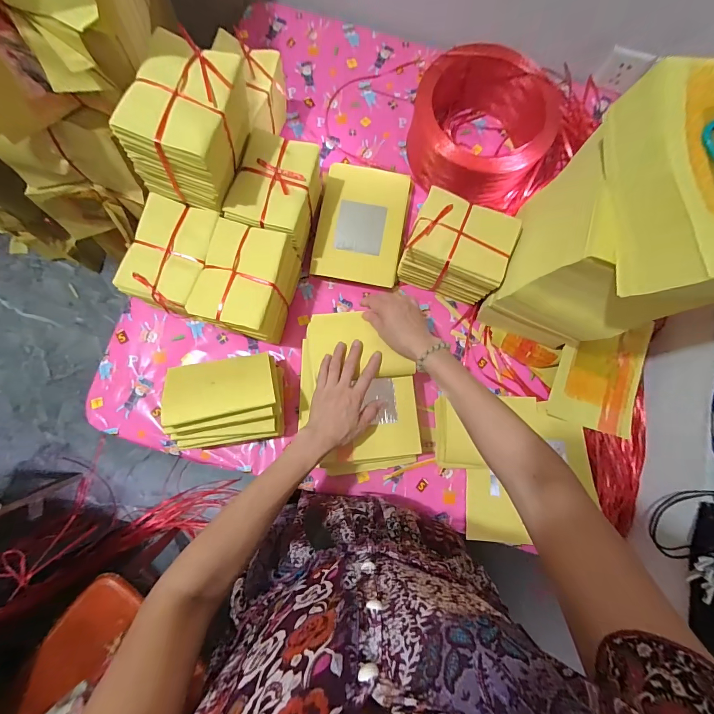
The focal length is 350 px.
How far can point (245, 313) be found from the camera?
21.47 inches

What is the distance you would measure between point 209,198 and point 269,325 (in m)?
0.210

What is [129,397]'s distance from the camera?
0.628m

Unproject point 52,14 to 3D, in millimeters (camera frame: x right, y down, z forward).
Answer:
(-351, -395, 403)

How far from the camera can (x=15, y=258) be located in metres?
1.410

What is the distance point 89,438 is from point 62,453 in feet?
0.302

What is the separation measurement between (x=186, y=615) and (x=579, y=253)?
554 mm

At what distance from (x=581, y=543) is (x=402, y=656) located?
16.3 cm

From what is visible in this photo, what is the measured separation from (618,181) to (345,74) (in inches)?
25.56

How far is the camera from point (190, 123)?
1.490 ft

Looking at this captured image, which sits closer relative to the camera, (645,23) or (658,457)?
(658,457)

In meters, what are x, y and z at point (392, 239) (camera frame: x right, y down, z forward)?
(0.069, -0.228, 0.674)

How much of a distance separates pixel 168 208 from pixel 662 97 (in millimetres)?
651

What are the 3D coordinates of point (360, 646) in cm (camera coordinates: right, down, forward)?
(0.2, 19.1, 23.0)

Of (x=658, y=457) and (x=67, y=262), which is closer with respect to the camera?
(x=658, y=457)

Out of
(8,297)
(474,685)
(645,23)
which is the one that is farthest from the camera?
(8,297)

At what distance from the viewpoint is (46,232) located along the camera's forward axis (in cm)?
117.6

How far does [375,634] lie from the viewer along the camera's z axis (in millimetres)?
239

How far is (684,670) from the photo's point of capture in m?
0.197

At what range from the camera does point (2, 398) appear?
1.291 m

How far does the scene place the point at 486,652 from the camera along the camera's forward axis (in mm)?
213

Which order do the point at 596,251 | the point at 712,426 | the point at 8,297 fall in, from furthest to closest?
1. the point at 8,297
2. the point at 712,426
3. the point at 596,251

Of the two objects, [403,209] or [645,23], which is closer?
[403,209]
